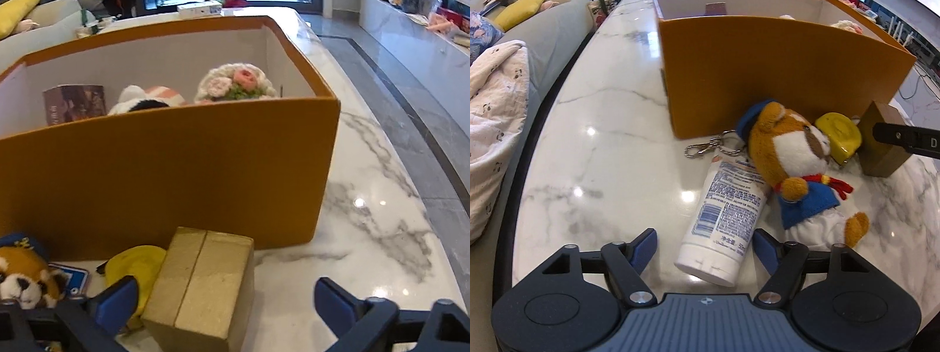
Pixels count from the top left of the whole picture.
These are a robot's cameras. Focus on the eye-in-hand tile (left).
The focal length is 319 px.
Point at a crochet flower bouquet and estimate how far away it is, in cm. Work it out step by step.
Position in the image: (233, 84)
Opposite edges: (198, 85), (270, 80)
Span in the image = √((270 - 198)² + (85 - 80)²) = 72 px
True span ≈ 5.2 cm
Depth = focal length × true span / span in the image = 319 × 5.2 / 72 = 23.0 cm
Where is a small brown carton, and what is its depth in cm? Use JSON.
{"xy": [74, 104], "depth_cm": 28.1}
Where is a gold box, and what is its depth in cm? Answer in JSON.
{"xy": [204, 293], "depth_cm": 14.4}
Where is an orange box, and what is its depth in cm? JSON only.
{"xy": [149, 174], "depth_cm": 17.1}
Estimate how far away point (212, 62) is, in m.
0.33
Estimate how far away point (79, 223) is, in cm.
19.5
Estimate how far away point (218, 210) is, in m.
0.20
